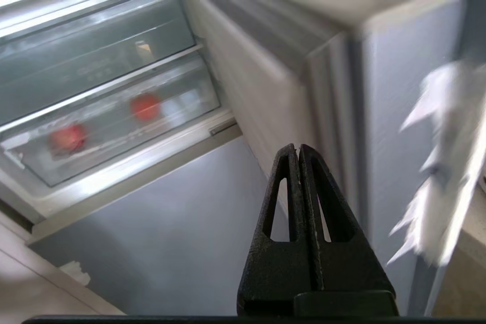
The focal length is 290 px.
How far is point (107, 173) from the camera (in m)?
0.699
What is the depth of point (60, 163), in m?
0.669
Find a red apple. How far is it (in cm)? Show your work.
Pixel: (144, 105)
Edge pixels: (145, 93), (145, 120)
Apparent span = 120 - 93 = 27 px
Real span ≈ 6.5 cm
Depth = focal length × real span / apparent span = 290 × 6.5 / 27 = 69.8 cm
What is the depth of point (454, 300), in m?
1.049
